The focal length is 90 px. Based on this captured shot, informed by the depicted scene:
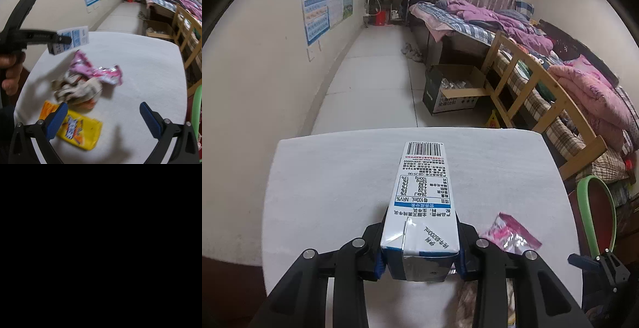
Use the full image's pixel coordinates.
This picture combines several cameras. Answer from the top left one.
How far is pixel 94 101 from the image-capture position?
167mm

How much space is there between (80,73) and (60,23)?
72.0cm

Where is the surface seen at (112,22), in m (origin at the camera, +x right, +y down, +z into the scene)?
(0.170, -0.955, 1.176)

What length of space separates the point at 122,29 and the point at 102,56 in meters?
1.06

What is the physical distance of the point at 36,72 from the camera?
28.2 cm

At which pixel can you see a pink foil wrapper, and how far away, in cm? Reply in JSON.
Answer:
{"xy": [98, 72], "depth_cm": 18.3}

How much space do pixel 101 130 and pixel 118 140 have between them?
0.130ft

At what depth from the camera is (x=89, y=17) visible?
0.91 m

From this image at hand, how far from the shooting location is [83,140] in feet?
0.41

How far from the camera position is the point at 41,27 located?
1.477 ft

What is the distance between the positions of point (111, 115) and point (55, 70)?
0.21 m

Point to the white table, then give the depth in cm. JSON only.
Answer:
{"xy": [147, 74], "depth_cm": 19.1}

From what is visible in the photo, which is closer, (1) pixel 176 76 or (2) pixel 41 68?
(1) pixel 176 76

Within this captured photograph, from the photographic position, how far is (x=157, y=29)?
67.1cm

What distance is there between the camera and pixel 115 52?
0.788ft

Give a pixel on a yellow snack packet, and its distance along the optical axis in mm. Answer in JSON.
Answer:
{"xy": [81, 133], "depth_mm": 132}

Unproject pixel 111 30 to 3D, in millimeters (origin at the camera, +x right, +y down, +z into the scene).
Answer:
(139, -712, 1062)

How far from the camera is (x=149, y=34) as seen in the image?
0.63m

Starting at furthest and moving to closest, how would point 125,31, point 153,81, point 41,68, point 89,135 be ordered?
point 125,31 > point 41,68 > point 153,81 > point 89,135

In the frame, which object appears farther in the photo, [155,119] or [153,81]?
[153,81]
